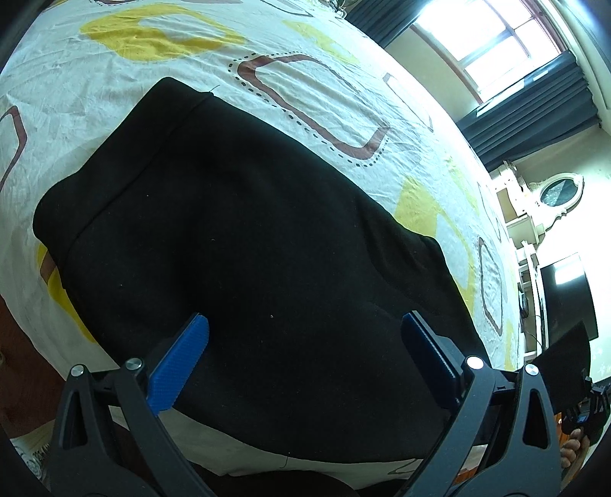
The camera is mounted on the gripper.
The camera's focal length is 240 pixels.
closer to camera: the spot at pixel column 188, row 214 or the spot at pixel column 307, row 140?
The spot at pixel column 188, row 214.
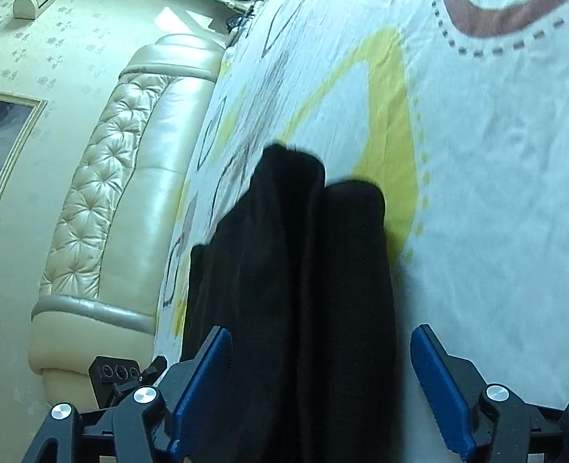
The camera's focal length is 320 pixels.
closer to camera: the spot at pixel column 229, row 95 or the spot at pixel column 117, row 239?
The spot at pixel column 229, row 95.
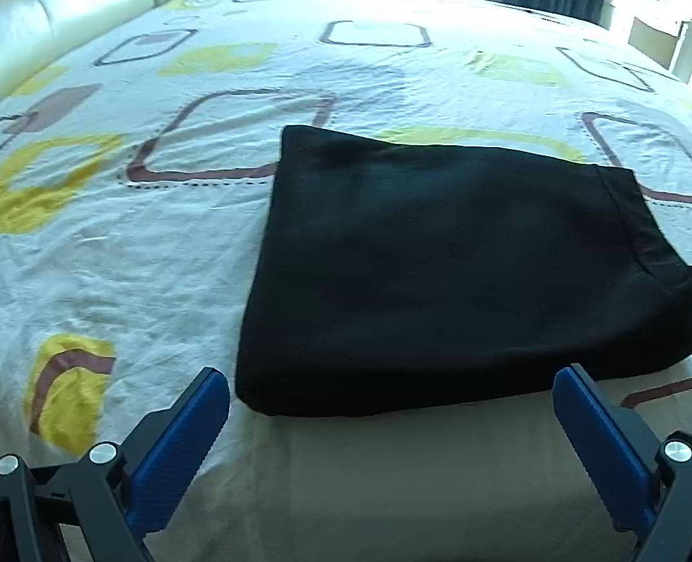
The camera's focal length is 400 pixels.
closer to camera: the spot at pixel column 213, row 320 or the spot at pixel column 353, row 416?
The spot at pixel column 353, row 416.
